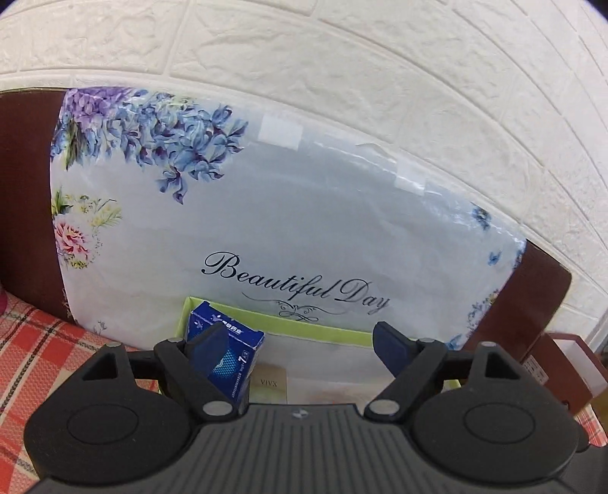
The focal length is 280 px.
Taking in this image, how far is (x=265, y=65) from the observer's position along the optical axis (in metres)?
0.175

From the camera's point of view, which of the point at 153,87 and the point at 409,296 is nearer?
the point at 153,87

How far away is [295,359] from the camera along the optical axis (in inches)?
11.03

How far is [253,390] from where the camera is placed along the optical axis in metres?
0.255

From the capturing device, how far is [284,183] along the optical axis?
0.199 m

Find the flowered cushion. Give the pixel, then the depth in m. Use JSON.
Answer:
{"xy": [304, 213], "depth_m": 0.212}

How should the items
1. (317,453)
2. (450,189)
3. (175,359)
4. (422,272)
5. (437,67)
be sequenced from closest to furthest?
(317,453), (175,359), (437,67), (450,189), (422,272)

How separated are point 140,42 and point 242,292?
23.6cm

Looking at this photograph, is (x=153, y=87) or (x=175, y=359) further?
(x=153, y=87)

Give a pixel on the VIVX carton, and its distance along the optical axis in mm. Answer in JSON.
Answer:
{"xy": [272, 386], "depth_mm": 269}

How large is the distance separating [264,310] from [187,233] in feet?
0.326

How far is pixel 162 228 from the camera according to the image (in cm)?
20.4

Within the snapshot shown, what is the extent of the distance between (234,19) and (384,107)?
0.457ft

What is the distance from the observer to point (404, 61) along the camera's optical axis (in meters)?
0.178

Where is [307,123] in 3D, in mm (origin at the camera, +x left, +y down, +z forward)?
(-5, -101, 195)

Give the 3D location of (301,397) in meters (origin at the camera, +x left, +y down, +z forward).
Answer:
(-0.001, 0.155, 0.287)

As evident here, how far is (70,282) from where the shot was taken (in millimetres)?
220

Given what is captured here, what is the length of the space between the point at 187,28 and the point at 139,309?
256 mm

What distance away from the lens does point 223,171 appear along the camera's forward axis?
0.189 metres
